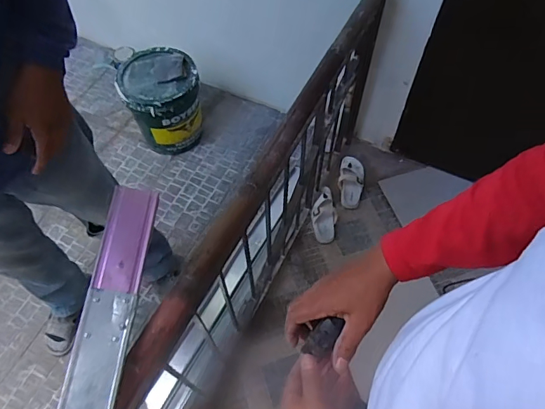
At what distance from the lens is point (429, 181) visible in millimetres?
1788

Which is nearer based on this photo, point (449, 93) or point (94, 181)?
point (94, 181)

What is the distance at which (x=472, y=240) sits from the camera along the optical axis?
1.398 feet

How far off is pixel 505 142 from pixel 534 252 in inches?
70.37

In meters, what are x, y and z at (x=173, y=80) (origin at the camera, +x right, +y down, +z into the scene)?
(-0.377, -0.472, 1.574)

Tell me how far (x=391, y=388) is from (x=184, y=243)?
135.4cm

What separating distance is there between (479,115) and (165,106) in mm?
1282

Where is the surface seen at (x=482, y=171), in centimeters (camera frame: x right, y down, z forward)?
(94.6, -14.7, 187.2)

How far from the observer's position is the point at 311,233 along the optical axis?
5.442 feet

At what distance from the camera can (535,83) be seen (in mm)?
1644

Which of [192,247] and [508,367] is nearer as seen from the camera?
[508,367]

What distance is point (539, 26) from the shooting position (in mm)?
1530

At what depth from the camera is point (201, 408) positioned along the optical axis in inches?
48.54

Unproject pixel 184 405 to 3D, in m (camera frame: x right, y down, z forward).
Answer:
(-0.258, 0.587, 1.209)

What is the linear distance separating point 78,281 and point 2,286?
0.317 metres

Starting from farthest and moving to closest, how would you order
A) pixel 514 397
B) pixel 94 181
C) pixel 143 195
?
pixel 94 181 → pixel 143 195 → pixel 514 397

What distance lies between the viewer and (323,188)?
1702mm

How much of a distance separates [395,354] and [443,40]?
1.448 meters

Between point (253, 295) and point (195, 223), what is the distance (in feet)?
1.499

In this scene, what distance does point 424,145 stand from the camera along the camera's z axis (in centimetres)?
184.7

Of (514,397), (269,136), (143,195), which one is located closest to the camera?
(514,397)

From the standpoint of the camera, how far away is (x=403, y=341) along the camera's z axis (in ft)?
1.259

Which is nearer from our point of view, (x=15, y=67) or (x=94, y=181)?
(x=15, y=67)
